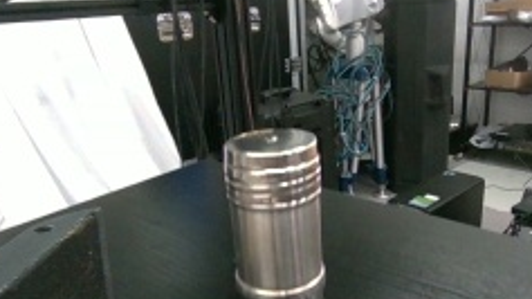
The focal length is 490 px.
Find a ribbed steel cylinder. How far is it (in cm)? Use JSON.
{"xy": [270, 158], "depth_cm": 19.3}
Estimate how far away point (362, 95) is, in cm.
235.8
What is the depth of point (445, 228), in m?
0.300
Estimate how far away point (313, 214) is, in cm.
20.9
